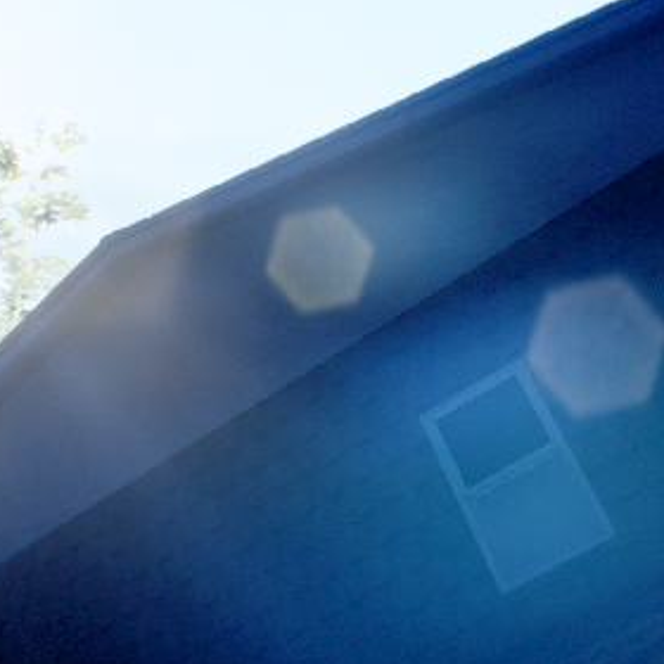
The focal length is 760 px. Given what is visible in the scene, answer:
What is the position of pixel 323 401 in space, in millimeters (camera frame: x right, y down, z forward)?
(-48, 633, 7142)

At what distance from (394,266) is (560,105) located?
211cm

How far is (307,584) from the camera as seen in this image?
22.5 ft

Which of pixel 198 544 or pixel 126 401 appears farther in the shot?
pixel 126 401

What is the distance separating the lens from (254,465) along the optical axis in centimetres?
736

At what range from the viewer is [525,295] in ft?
21.0

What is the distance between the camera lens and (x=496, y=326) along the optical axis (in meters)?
6.46

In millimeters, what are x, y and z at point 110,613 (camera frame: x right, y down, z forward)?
(-2076, 2681, 7820)

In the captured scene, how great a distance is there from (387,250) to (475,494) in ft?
7.82

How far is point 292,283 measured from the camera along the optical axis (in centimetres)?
758

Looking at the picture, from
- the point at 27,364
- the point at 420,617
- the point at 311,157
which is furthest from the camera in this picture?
the point at 27,364

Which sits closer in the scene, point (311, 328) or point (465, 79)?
point (465, 79)

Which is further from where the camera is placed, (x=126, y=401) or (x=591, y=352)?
(x=126, y=401)

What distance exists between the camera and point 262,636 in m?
6.97

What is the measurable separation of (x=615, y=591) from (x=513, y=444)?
24.5ft

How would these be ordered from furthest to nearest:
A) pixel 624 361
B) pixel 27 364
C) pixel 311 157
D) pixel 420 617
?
pixel 27 364 > pixel 311 157 > pixel 420 617 > pixel 624 361

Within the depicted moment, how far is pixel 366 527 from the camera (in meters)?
6.69

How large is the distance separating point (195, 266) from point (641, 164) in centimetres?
460

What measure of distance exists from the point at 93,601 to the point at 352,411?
326 cm

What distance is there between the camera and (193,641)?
7306 millimetres

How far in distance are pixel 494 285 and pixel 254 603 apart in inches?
140

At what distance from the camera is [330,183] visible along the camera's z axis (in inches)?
299

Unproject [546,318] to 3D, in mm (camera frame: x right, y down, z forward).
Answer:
(1829, -116, 6254)
